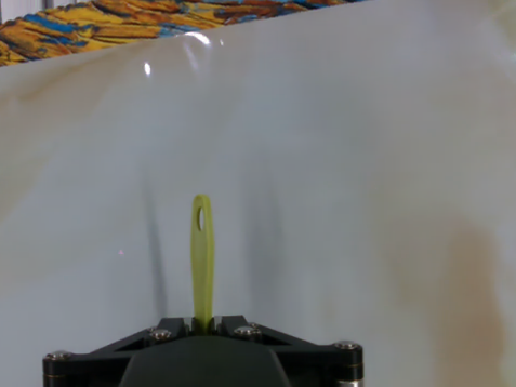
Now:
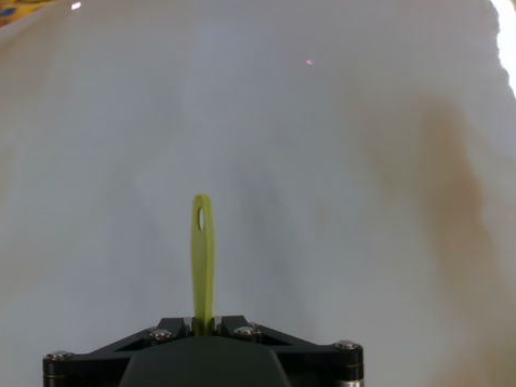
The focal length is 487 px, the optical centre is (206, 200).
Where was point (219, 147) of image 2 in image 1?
[233, 207]
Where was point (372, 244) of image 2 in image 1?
[368, 352]
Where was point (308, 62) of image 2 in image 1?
[344, 150]
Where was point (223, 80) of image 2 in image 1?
[255, 146]
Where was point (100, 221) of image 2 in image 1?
[98, 245]
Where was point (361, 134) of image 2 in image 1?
[382, 233]
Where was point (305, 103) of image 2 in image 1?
[331, 187]
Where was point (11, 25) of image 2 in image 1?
[80, 54]
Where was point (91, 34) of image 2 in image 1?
[147, 77]
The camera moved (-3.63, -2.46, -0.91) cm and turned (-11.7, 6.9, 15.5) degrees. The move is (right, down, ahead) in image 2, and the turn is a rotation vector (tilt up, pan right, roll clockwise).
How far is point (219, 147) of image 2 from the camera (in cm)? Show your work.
Same point in image 1: (233, 207)
Lens distortion: small
With the camera's turn undone = (233, 207) rotated by (11.7, -6.9, -15.5) degrees = (162, 108)
Parallax in x = 162 − 219 = -57 px
Pixels from centre = 162 − 206 = -44 px
Depth = (focal length × move right − pixels from centre × move ahead) / parallax = (487 × (-3.63) − (-44) × (-0.91)) / (-57) = (-1767.81 − 40.04) / (-57) = -1807.85 / (-57) = 31.7 cm
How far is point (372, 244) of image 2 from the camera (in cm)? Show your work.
Same point in image 1: (368, 352)
Lens distortion: small
With the camera's turn undone = (368, 352) rotated by (11.7, -6.9, -15.5) degrees = (321, 208)
Parallax in x = 321 − 372 = -51 px
Pixels from centre = 321 − 206 = 115 px
Depth = (focal length × move right − pixels from centre × move ahead) / parallax = (487 × (-3.63) − 115 × (-0.91)) / (-51) = (-1767.81 − (-104.65)) / (-51) = -1663.16 / (-51) = 32.6 cm
